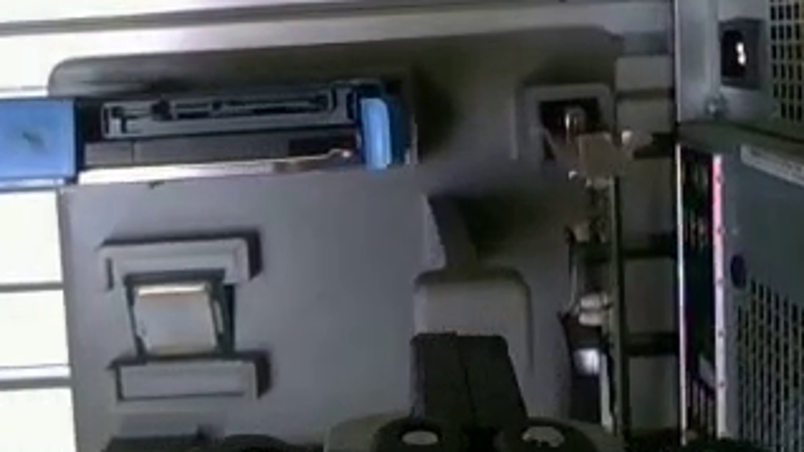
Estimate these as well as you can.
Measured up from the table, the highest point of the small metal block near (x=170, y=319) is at 1.7 centimetres.
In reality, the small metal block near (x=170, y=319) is 3.2 centimetres wide.
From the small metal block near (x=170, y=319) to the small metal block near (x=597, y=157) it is 19.0 centimetres.
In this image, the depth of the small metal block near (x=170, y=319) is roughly 37.6 centimetres.
